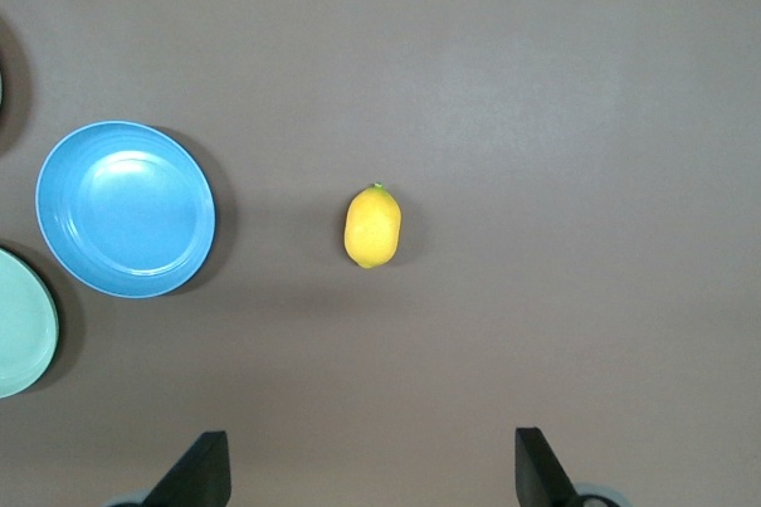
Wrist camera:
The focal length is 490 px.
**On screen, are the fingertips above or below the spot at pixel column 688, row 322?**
below

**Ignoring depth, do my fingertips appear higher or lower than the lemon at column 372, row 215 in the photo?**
lower

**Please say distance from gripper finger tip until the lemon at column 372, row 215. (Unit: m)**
0.356

